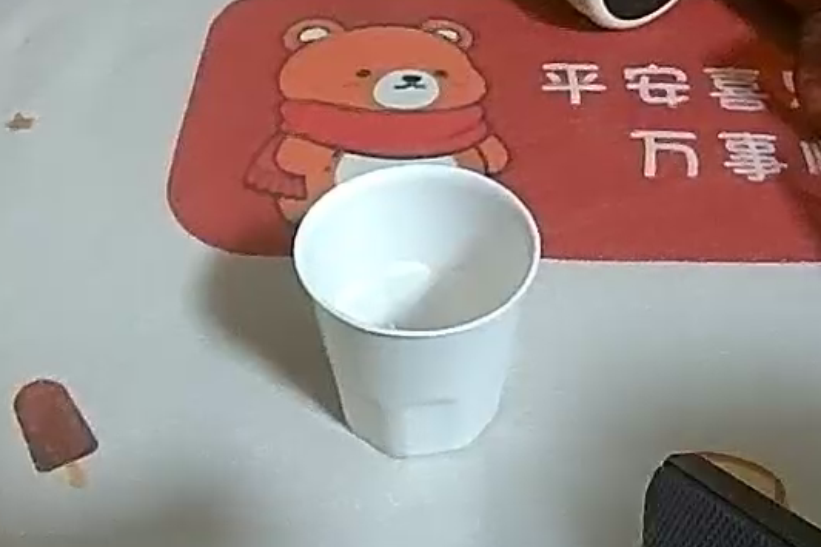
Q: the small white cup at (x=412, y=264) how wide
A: around 6.0 cm
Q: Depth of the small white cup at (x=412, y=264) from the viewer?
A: around 33.7 cm
